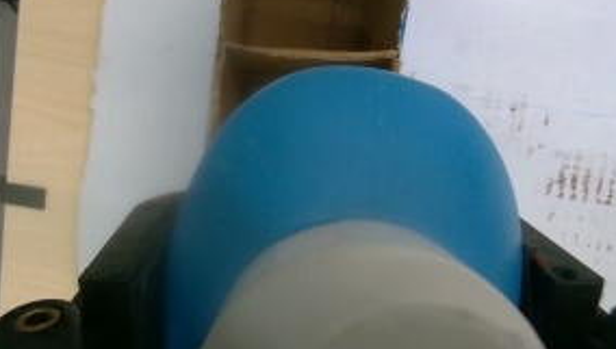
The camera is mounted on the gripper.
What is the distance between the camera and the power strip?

I can't find the power strip in this picture.

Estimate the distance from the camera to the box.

Maybe 40.9 centimetres.

